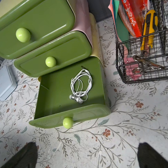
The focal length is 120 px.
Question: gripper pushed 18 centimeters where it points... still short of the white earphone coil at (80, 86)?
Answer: yes

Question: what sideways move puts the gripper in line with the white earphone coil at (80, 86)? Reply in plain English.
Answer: Roughly 2.7 centimeters left.

